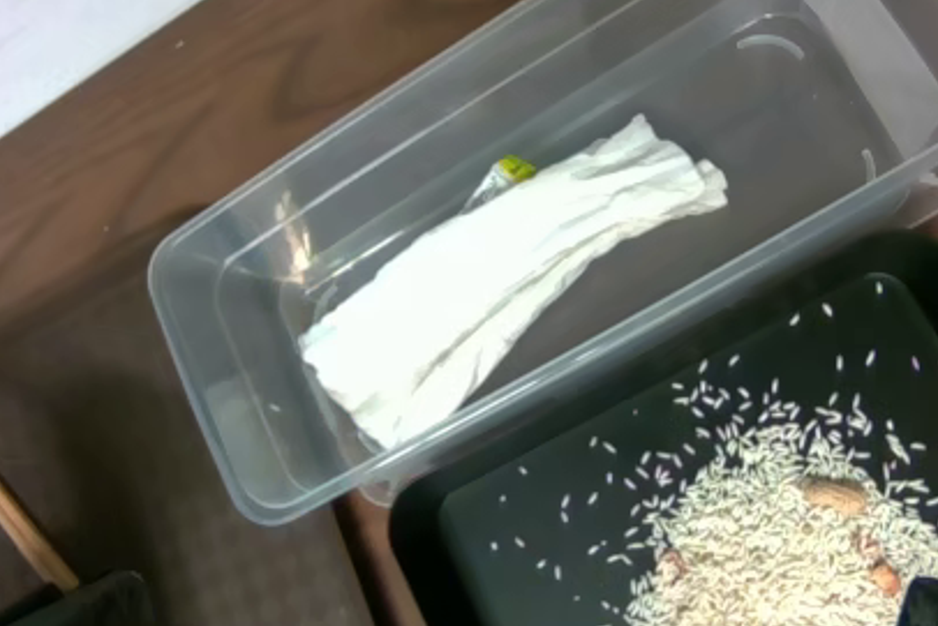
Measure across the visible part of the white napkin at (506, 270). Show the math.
Actual size ≈ 19.5 cm
Edges: (336, 400), (673, 144)
Apparent size = sqrt((673 - 336)^2 + (400 - 144)^2) = 423 px
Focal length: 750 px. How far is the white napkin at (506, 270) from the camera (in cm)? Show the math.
Depth = focal length * actual size / apparent size = 750 * 19.5 / 423 = 34.6 cm
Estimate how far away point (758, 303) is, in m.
0.34
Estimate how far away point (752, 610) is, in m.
0.34
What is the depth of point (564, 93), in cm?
35.7
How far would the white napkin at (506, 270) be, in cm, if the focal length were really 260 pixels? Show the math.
Depth = focal length * actual size / apparent size = 260 * 19.5 / 423 = 12.0 cm
